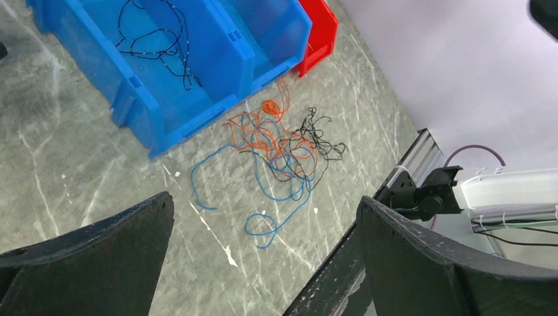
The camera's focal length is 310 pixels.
Compare the depth of the spot at (293, 277) and the spot at (543, 64). Which is farther?

spot at (543, 64)

Need the closer of the spot at (134, 201) and the spot at (220, 159) to the camera.

spot at (134, 201)

What's the camera's distance to the spot at (448, 151), in millimetres?

829

what is distance of the spot at (50, 284) to the camera
[millimetres]

67

